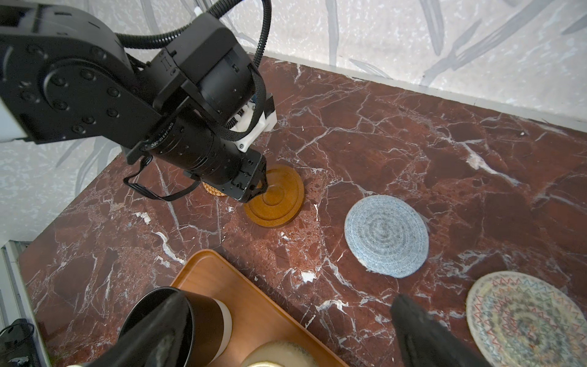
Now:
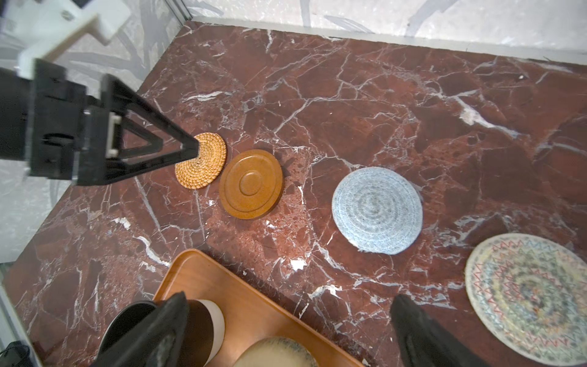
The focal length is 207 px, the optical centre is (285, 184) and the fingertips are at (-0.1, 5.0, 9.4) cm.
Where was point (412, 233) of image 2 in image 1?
[418, 260]
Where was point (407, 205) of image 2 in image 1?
[414, 234]
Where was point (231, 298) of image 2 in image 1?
[241, 301]
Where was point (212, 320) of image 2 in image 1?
[223, 317]
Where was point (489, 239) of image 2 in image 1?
[490, 275]
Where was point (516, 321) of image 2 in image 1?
[513, 355]
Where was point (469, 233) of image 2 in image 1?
[471, 266]
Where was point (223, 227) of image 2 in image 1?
[240, 232]
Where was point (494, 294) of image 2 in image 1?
[493, 327]
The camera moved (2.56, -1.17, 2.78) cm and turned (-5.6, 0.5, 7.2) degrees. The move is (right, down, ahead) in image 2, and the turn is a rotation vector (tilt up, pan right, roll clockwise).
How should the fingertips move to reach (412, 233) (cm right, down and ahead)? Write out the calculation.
Match in image 1: (418, 260)
Lens distortion: small, but non-square pixels can throw off triangulation
Depth ≈ 24.4 cm
Right of the camera ≈ 15.0 cm
Down from the camera ≈ 5.4 cm
Offset = (right, down, depth) − fingertips = (15.0, 5.4, 24.4) − (-0.1, 5.0, 9.4) = (15.1, 0.4, 15.0) cm
Is that point where the fingertips would close? no
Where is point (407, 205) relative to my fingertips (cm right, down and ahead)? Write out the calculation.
Match in image 1: (414, 234)
Lens distortion: small
With the camera's turn undone = (414, 234) rotated by (5.6, -0.5, -7.2) degrees = (414, 197)
Shift in y = 197 − 205 = -8 px, too small to triangulate
Depth ≈ 25.5 cm
Right of the camera ≈ 15.0 cm
Down from the camera ≈ 2.4 cm
Offset = (right, down, depth) − fingertips = (15.0, 2.4, 25.5) − (-0.1, 5.0, 9.4) = (15.1, -2.6, 16.1) cm
Is that point where the fingertips would close? no
